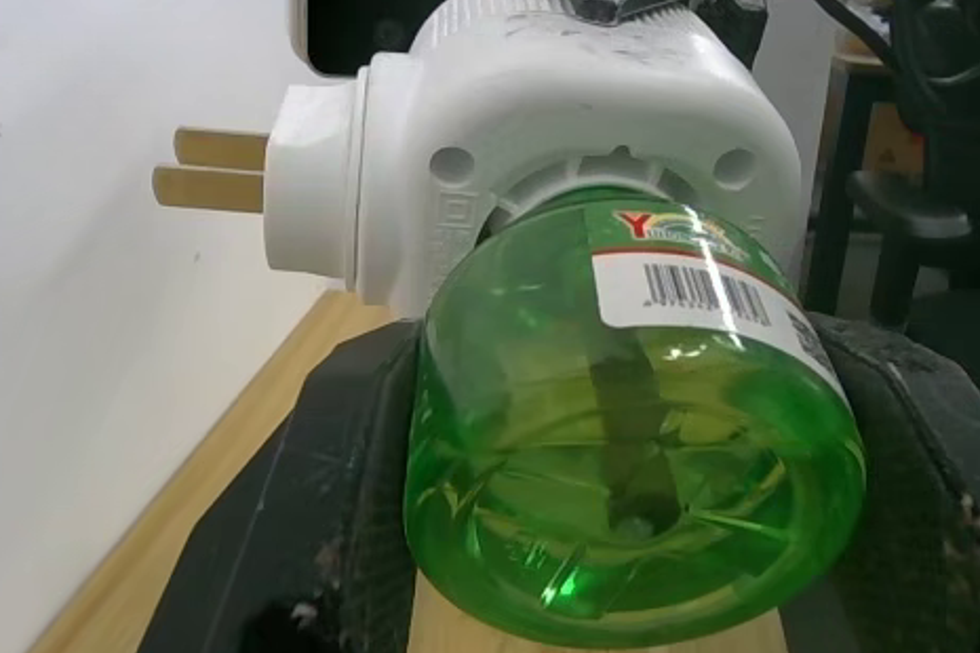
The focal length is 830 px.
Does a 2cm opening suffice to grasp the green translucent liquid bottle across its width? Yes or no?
no
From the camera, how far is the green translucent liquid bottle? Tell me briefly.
Somewhere near 7.3cm.
